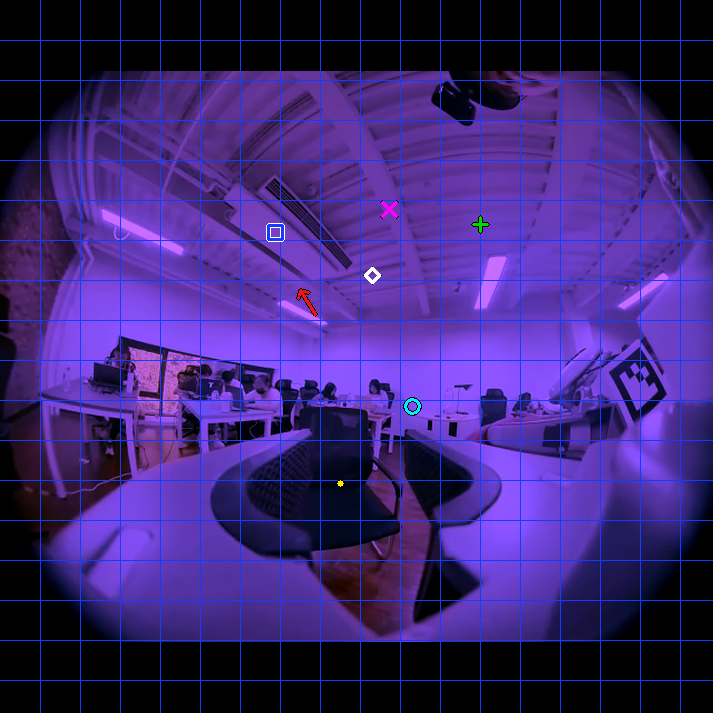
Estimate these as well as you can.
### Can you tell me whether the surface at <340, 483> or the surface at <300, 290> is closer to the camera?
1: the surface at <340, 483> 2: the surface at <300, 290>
1

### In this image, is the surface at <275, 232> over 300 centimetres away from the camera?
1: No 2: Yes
1

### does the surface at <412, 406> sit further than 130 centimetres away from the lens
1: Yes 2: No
1

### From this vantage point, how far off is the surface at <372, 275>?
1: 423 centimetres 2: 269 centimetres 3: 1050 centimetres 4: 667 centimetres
2

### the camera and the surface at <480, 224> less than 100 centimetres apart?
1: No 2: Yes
1

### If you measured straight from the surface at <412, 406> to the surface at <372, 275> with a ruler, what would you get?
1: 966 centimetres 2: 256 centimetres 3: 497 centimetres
2

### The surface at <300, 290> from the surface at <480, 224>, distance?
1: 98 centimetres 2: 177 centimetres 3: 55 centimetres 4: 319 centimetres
4

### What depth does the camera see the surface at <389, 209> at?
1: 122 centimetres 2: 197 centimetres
1

